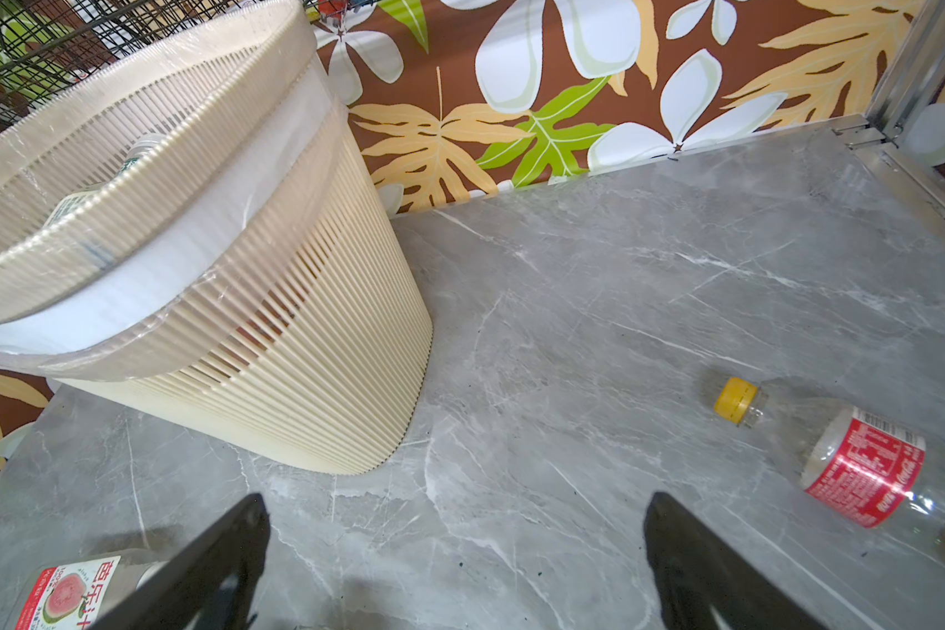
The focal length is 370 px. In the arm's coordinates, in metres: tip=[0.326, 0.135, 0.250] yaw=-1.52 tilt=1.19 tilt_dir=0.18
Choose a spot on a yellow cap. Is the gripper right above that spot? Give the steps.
Yellow cap: pixel (737, 400)
Going straight down, the gripper lands at: (555, 601)
Error right in the image: about 0.149 m
Error up in the image: about 0.104 m
Image right, in the arm's axes = (cos(yaw), sin(yaw)) = (cos(-1.52), sin(-1.52)) = (0.051, -0.999)
Image up, in the arm's axes = (-sin(yaw), cos(yaw)) = (0.999, 0.051)
Move = error right * image right + error up * image up = 0.149 * (0.051, -0.999) + 0.104 * (0.999, 0.051) = (0.111, -0.144) m
New position = tip + move = (0.326, 0.135) + (0.111, -0.144) = (0.437, -0.009) m
Distance to move = sqrt(0.111^2 + (-0.144)^2) = 0.182 m
Lined up (within 0.02 m)? 0.182 >= 0.02, so no
